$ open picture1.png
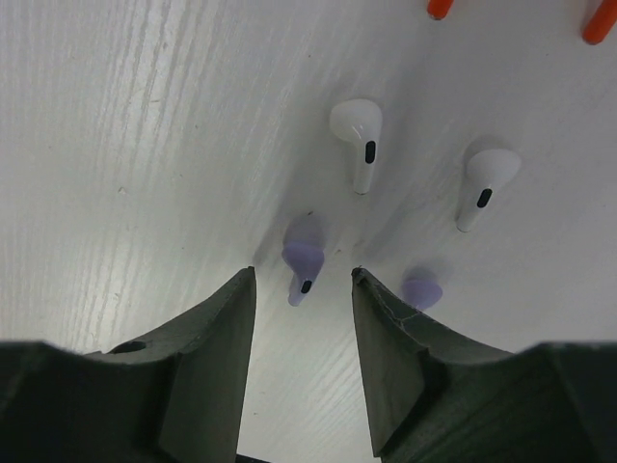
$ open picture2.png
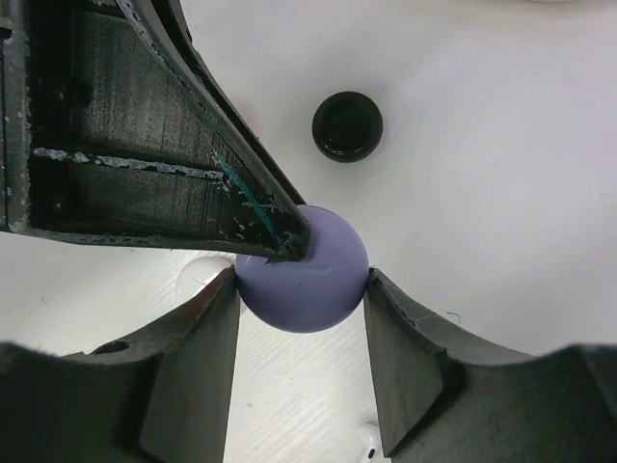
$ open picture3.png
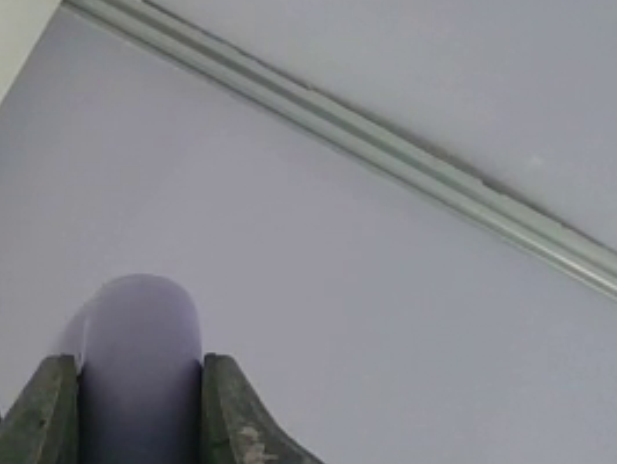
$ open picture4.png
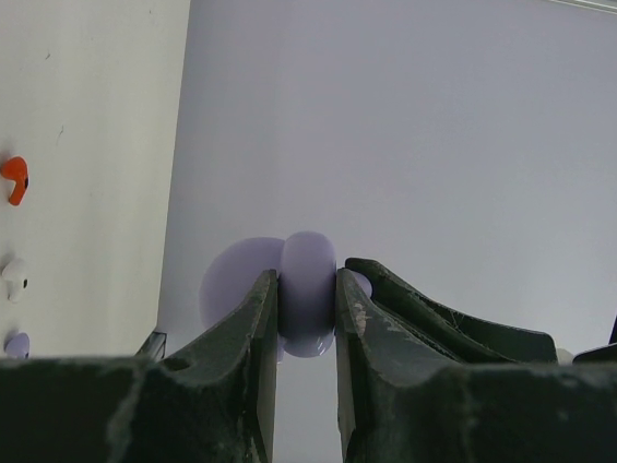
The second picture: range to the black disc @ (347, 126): 25.4 cm.
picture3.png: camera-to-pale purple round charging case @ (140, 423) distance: 13.5 cm.
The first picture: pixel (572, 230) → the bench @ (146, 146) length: 16.2 cm.
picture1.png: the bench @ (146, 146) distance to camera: 12.9 cm.
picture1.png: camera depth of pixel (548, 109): 12.1 cm.
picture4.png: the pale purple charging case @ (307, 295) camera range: 13.8 cm.
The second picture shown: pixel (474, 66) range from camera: 25.9 cm.
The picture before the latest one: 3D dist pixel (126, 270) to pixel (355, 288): 21.3 cm.
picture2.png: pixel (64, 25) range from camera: 9.2 cm.
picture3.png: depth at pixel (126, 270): 79.2 cm.
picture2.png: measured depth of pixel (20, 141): 9.1 cm.
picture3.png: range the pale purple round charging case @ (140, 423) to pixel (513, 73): 65.5 cm.
